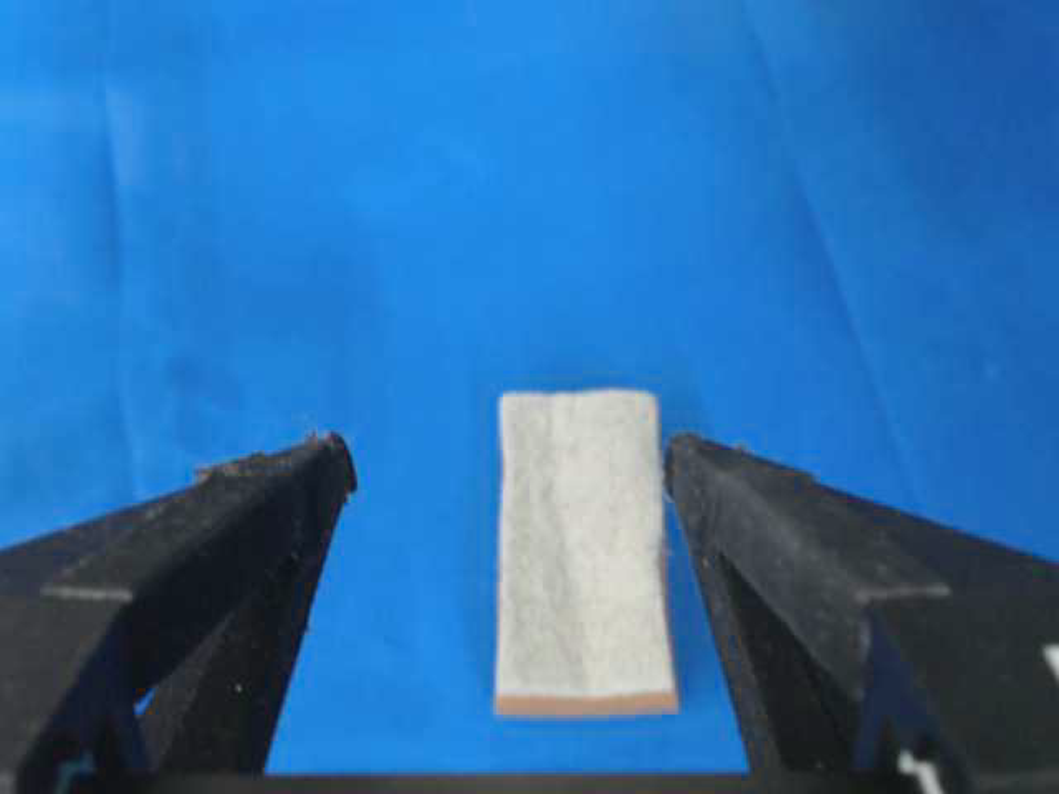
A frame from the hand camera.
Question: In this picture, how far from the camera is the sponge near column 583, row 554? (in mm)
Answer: It's 348 millimetres away.

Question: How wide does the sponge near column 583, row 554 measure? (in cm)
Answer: I'd put it at 5.3 centimetres.

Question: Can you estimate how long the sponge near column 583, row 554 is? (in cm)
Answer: close to 10.8 centimetres

